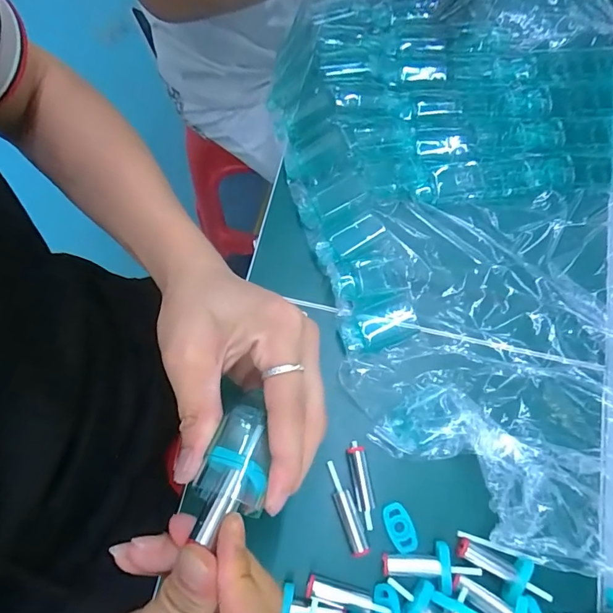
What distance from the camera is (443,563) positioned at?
297mm

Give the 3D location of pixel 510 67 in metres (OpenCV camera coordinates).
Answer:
(0.199, -0.233, 0.429)

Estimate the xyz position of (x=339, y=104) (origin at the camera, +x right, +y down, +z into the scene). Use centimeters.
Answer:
(3.0, -18.4, 40.0)

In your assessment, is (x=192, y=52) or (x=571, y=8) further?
(x=192, y=52)

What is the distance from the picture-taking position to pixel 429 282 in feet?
1.220

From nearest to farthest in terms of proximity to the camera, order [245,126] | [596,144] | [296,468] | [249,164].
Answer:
[296,468] → [596,144] → [245,126] → [249,164]

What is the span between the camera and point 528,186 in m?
0.390

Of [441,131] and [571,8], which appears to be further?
[571,8]

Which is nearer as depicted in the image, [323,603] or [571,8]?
[323,603]

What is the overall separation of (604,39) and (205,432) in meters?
0.519

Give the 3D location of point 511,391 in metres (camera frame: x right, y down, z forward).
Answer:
(0.145, 0.060, 0.312)

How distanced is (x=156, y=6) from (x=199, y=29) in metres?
0.110

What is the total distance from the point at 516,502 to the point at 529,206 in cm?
24.0

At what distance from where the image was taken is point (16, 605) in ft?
1.159

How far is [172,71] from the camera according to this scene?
0.604 m

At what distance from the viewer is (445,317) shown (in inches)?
13.74

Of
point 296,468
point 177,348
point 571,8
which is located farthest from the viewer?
point 571,8

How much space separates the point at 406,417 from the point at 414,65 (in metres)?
0.335

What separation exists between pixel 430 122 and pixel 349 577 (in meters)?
0.379

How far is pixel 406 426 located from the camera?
12.62 inches

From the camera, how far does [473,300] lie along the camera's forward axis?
0.349 m

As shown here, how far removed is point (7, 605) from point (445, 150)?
0.525m

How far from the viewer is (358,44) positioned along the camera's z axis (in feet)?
1.414
